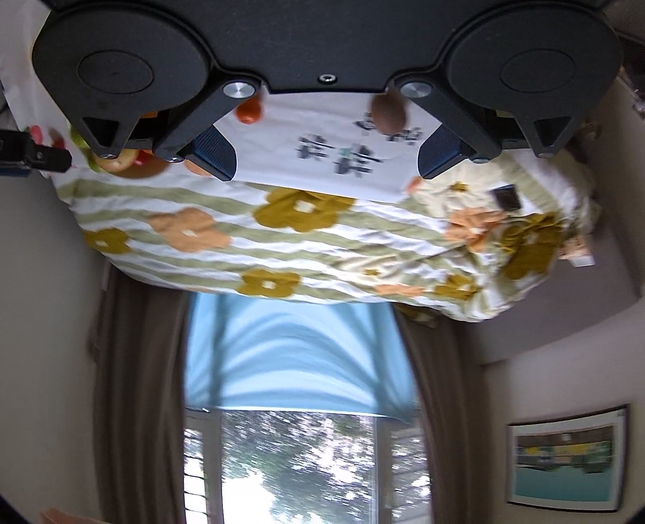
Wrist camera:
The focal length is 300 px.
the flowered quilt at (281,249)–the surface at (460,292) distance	33.7 inches
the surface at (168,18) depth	1.5 inches
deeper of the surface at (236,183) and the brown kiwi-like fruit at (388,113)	the surface at (236,183)
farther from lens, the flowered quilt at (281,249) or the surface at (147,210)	the flowered quilt at (281,249)
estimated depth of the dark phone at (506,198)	32.3 inches
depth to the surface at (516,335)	49.1 inches
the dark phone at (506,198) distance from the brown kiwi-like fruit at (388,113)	27.0 inches
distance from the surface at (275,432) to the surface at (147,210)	50.6 inches
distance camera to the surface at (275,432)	54.4 inches
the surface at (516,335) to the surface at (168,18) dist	64.5 inches
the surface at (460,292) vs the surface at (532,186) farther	the surface at (460,292)
